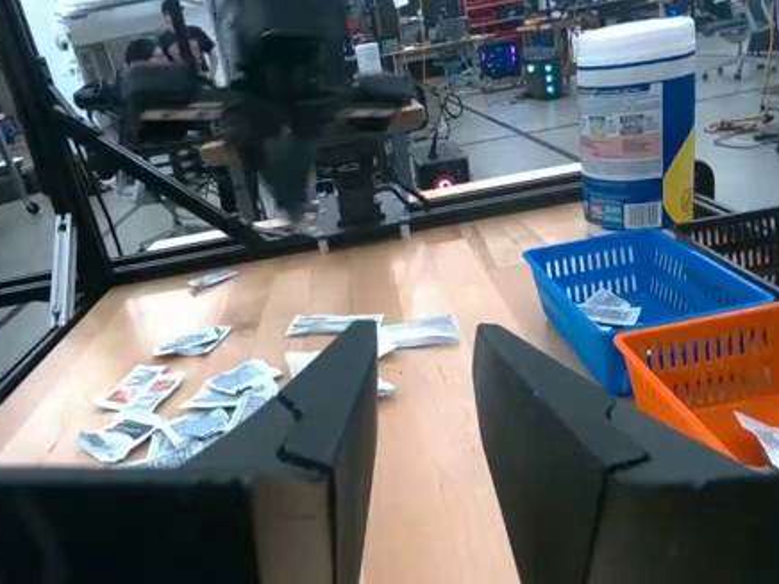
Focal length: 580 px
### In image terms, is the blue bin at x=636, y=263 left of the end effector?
no

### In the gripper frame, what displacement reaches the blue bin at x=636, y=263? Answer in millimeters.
Move the gripper 213 millimeters right, 117 millimeters down and 369 millimeters forward.

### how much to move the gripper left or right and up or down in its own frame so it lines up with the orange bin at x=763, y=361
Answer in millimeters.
It's 229 millimeters right and 125 millimeters down.

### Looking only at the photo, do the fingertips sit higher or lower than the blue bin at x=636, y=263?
The fingertips are lower in the photo.

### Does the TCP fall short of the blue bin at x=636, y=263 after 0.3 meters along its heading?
yes

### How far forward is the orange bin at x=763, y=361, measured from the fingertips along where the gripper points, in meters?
Something like 0.215 meters.

